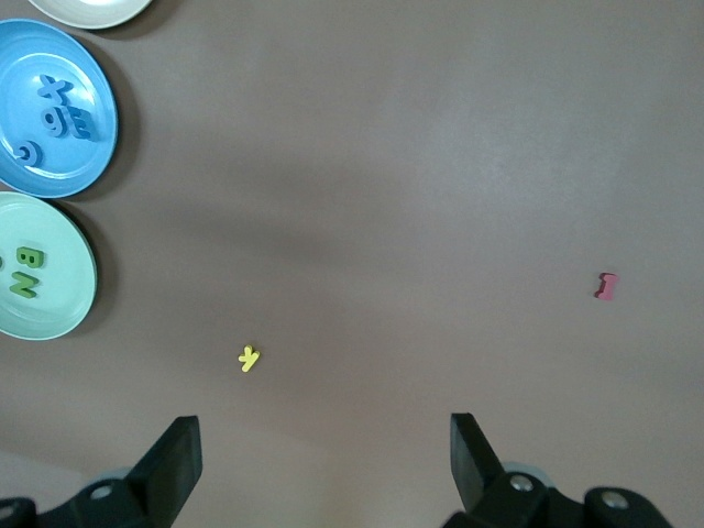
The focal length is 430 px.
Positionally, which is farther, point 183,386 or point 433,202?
point 183,386

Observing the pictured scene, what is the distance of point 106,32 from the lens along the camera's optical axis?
1.615ft

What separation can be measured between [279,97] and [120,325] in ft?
1.23

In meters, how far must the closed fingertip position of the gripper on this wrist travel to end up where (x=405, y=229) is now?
0.38

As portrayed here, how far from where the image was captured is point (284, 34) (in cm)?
47.6

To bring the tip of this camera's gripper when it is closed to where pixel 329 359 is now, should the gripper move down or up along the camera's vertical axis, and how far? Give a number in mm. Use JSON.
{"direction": "down", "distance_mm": 65}

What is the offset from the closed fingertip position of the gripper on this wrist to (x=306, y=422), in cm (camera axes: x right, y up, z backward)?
(-5.6, -16.0, -42.9)

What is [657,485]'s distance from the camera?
569 millimetres

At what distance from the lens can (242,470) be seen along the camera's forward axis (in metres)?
0.62

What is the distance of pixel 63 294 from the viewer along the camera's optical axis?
0.57m

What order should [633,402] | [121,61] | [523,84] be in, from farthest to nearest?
[633,402], [121,61], [523,84]

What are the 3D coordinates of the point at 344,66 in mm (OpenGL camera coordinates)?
(-11, 225, -478)

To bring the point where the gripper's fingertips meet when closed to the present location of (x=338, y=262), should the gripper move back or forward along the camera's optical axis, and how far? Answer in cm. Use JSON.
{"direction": "forward", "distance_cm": 37.0}

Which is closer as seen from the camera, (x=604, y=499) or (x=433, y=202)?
(x=604, y=499)

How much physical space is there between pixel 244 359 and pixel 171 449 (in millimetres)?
462

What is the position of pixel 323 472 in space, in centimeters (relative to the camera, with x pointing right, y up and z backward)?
(-4.4, -29.8, -61.0)

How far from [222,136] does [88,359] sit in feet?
1.22

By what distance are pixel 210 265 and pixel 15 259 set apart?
0.875 feet

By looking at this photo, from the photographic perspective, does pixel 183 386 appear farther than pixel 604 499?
Yes

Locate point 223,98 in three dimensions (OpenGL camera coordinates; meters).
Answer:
(-0.154, 0.197, -0.498)

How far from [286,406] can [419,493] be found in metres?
0.23

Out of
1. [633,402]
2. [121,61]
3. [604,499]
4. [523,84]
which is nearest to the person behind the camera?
[604,499]

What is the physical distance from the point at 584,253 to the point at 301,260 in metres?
0.34

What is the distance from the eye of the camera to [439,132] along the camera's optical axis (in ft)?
1.60

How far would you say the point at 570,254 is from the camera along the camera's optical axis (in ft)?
1.67

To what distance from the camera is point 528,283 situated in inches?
20.47

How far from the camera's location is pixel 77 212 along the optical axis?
0.55 m
